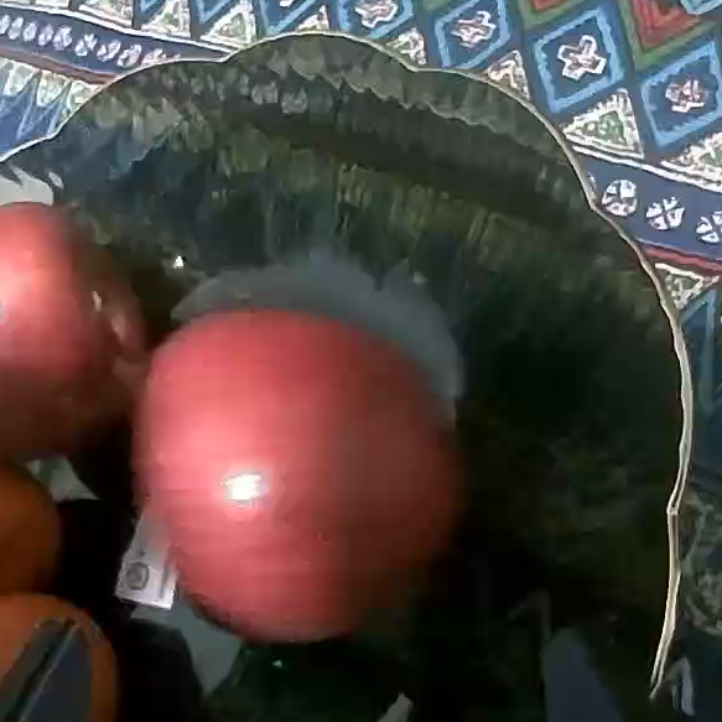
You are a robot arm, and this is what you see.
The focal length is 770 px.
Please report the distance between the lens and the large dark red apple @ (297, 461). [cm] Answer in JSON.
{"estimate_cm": 12.9}
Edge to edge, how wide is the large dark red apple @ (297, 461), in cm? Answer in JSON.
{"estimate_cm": 6.1}
